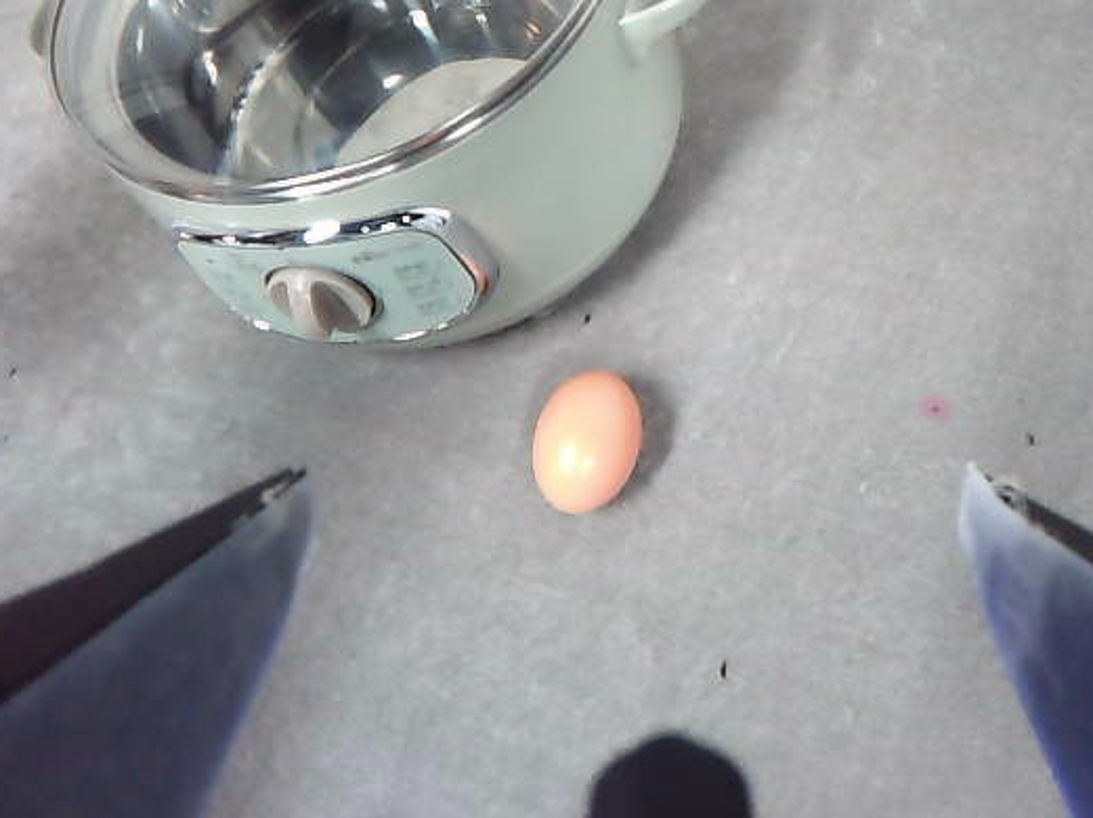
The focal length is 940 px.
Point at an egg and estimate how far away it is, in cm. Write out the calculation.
Location: (590, 443)
Opposite edges: (587, 372), (587, 510)
Span in pixels = 510 - 372 = 138 px
True span ~ 5.5 cm
Distance from the camera = focal length * true span / span in pixels = 940 * 5.5 / 138 = 37.5 cm
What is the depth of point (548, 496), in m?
0.37
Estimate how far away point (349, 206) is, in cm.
32.0
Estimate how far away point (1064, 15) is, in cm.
46.3
